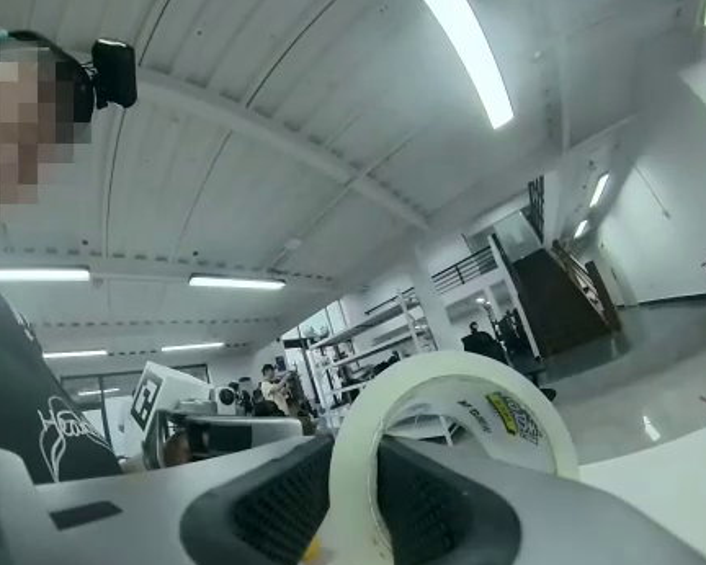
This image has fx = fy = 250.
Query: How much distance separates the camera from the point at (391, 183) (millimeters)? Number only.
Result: 2375
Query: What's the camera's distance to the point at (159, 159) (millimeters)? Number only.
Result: 1351
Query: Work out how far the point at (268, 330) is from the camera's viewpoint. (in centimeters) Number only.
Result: 475.7
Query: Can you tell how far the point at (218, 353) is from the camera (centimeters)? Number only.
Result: 471.3
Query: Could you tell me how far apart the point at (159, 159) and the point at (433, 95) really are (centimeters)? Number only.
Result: 194.8
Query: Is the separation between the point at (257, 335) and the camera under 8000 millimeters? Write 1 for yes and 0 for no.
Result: 1
